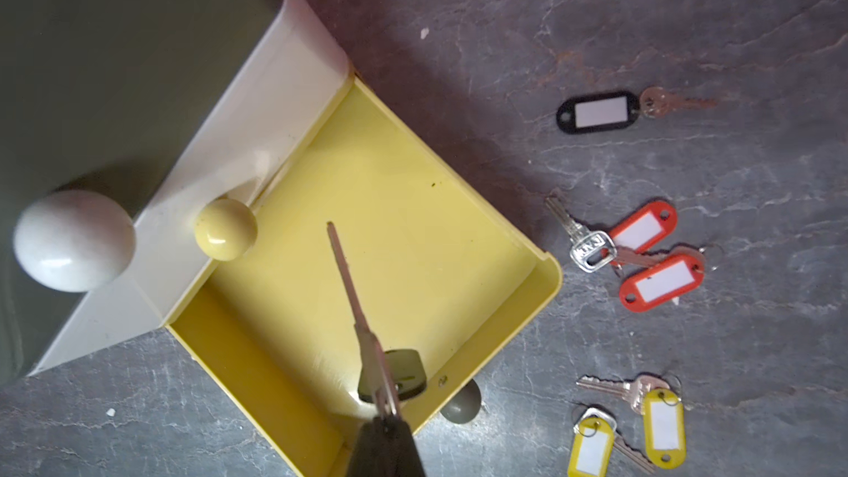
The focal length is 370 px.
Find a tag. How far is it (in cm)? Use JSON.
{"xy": [661, 409], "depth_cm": 23.9}
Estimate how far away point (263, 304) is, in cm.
29.6
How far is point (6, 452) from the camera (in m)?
0.37
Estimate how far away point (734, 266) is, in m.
0.23
